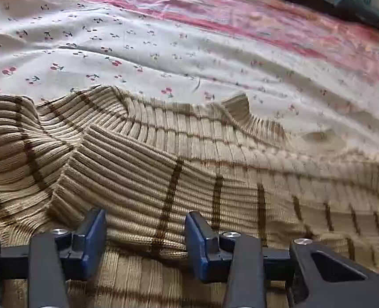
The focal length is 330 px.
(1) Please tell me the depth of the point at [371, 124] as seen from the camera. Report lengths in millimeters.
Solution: Looks like 452 millimeters.
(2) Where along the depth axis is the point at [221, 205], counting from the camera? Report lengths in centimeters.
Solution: It's about 20.1 centimeters away.
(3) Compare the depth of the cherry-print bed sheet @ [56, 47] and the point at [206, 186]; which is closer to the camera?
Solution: The point at [206, 186] is in front.
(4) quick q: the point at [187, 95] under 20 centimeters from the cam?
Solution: No
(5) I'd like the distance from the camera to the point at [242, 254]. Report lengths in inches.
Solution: It's about 3.8 inches away.
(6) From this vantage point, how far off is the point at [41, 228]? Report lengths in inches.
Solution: Somewhere near 5.6 inches.
